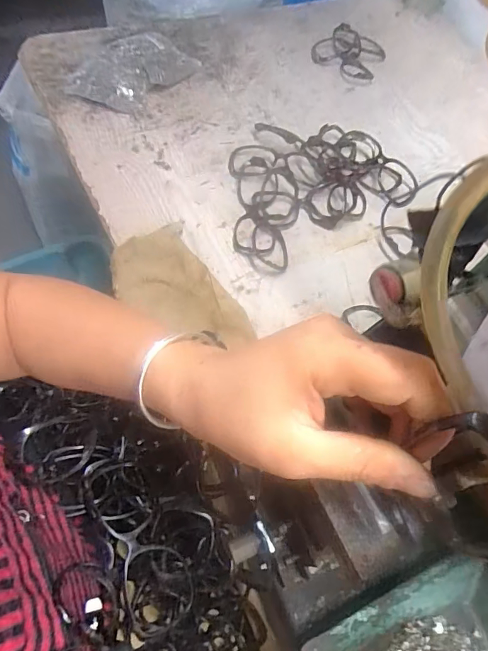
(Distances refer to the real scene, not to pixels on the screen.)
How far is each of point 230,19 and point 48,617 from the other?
0.844 m

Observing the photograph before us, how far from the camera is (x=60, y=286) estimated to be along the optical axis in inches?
13.19

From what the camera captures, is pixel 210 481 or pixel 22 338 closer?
pixel 22 338

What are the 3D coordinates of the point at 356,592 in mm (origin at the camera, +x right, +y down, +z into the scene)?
(95, 223, 359)

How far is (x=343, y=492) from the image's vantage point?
260mm

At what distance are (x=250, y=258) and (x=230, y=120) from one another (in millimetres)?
245

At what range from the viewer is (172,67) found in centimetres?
64.8

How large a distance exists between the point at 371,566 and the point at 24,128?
3.748 ft

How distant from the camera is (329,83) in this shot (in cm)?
71.2

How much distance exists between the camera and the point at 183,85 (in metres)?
0.672

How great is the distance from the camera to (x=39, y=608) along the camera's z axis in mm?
257

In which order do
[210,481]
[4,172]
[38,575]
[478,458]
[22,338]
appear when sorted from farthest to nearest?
[4,172] → [210,481] → [22,338] → [38,575] → [478,458]

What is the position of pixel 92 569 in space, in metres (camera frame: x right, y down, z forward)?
(-0.106, 0.174, 0.319)

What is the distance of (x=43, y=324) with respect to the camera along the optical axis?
0.309 m

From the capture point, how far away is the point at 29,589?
258mm

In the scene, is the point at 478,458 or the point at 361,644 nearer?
the point at 478,458

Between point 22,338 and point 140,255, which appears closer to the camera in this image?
point 22,338

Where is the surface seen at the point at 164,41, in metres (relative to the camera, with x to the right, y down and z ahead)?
(-0.115, -0.424, 0.675)

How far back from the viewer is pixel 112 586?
322 millimetres

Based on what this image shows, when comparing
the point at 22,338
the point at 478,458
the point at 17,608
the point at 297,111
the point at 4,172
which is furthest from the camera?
the point at 4,172

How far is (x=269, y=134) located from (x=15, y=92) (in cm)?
69.9

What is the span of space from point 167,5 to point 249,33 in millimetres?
154

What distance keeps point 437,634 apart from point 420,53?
3.017 ft
